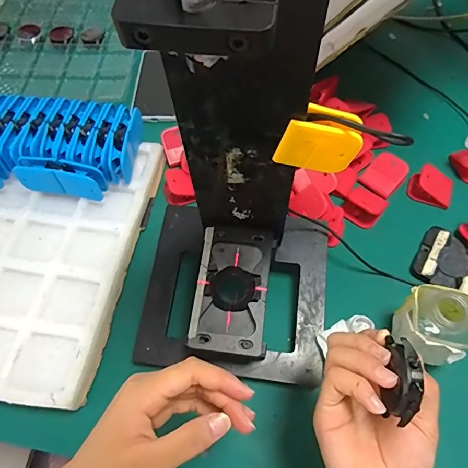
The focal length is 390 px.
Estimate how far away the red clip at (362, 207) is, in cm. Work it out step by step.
Endpoints: (346, 197), (379, 217)
Real size ≈ 5.0 cm
Size in the image = √((379 - 346)² + (217 - 197)²) = 39 px
Distance = focal length × real size / size in the image = 390 × 5.0 / 39 = 50.0 cm
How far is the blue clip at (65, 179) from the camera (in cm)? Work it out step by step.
Endpoints: (12, 170), (107, 185)
Real size ≈ 12.4 cm
Size in the image = √((107 - 12)² + (185 - 170)²) = 96 px
Distance = focal length × real size / size in the image = 390 × 12.4 / 96 = 50.4 cm
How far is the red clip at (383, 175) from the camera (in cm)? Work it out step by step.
Endpoints: (399, 157), (371, 191)
Real size ≈ 5.9 cm
Size in the image = √((399 - 371)² + (191 - 157)²) = 44 px
Distance = focal length × real size / size in the image = 390 × 5.9 / 44 = 52.3 cm
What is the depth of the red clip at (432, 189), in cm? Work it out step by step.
Endpoints: (408, 181), (451, 194)
Real size ≈ 6.1 cm
Size in the image = √((451 - 408)² + (194 - 181)²) = 45 px
Distance = focal length × real size / size in the image = 390 × 6.1 / 45 = 52.9 cm
